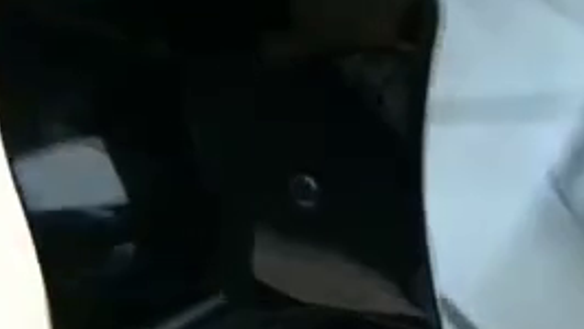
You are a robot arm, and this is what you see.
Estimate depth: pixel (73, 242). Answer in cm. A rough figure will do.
Looks like 13cm.
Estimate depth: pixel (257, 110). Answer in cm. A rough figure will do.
Looks like 11cm.
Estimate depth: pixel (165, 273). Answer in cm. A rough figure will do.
Looks like 13cm.
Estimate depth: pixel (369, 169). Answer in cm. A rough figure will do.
Looks like 11cm.
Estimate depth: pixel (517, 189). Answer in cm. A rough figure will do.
Looks like 274cm.
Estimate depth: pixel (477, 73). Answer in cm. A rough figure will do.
Looks like 362cm.
